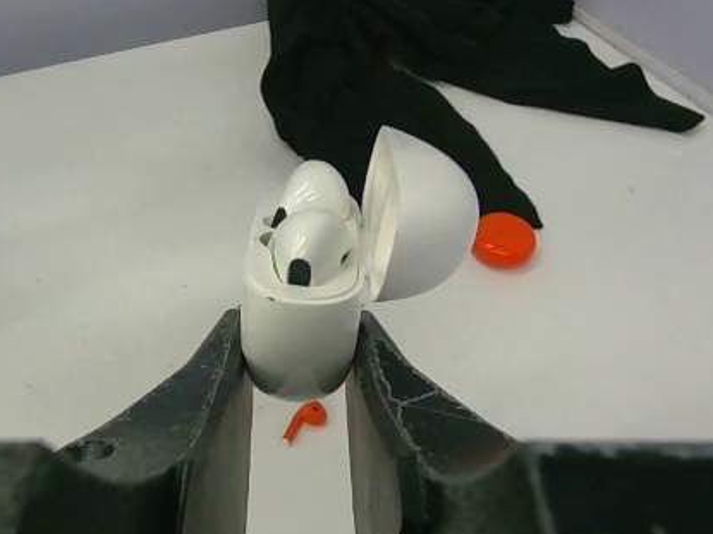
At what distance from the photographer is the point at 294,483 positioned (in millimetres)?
386

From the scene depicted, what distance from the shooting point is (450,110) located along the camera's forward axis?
23.66 inches

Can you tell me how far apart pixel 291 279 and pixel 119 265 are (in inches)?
16.54

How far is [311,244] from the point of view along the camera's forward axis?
0.106 meters

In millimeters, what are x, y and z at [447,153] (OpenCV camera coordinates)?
(77, -97, 578)

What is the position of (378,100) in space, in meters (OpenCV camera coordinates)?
(0.020, -0.151, 0.607)

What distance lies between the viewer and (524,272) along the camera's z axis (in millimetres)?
507

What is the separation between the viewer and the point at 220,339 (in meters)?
0.122

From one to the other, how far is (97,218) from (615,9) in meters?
0.580

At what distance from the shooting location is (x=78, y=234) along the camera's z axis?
508 mm

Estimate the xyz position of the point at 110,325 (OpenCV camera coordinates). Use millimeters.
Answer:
(-169, 40, 452)

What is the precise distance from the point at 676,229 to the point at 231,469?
0.530 meters

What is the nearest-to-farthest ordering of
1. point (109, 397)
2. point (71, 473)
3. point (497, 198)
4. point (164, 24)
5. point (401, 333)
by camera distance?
1. point (71, 473)
2. point (109, 397)
3. point (401, 333)
4. point (497, 198)
5. point (164, 24)

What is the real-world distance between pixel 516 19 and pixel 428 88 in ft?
0.620

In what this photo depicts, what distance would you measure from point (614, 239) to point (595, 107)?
0.557ft

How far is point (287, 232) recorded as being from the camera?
0.355 feet

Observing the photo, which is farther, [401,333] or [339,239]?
[401,333]

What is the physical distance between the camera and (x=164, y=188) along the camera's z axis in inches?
21.64

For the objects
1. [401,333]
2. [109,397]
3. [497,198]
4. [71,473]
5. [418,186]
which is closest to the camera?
[71,473]

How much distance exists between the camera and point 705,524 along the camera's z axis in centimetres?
3.4

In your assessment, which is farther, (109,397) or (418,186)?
(109,397)

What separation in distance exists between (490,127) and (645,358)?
0.261 m

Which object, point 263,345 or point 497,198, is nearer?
point 263,345
